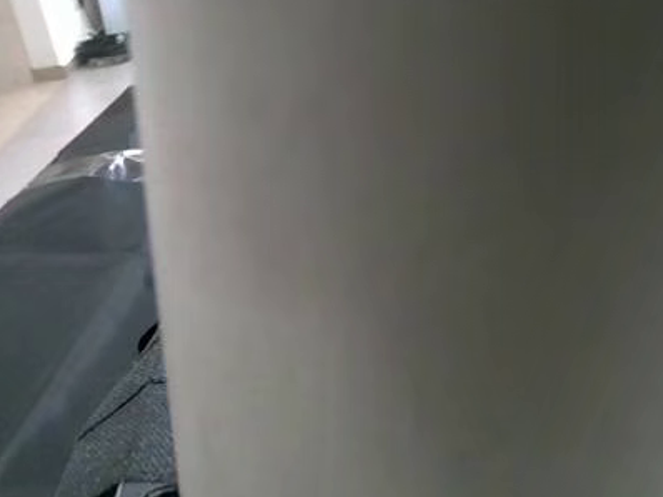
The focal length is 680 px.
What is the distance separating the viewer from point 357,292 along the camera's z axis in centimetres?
4.6

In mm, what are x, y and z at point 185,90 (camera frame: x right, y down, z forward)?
(-10, -11, 45)

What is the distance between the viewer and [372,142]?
41 millimetres

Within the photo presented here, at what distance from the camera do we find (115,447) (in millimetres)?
67

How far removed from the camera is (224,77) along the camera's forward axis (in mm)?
43

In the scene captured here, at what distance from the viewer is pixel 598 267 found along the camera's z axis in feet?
0.146

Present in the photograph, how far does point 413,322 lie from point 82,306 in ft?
1.290

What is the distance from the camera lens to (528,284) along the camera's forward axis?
45 millimetres

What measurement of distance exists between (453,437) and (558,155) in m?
0.022

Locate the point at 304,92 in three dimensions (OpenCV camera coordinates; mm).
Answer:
(-2, -10, 41)

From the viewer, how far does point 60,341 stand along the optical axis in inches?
14.96

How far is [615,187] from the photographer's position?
0.042 meters

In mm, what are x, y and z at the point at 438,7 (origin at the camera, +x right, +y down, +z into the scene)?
(6, -14, 37)

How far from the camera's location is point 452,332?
0.152 feet

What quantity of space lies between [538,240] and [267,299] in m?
0.019

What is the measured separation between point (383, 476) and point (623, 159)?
0.029m
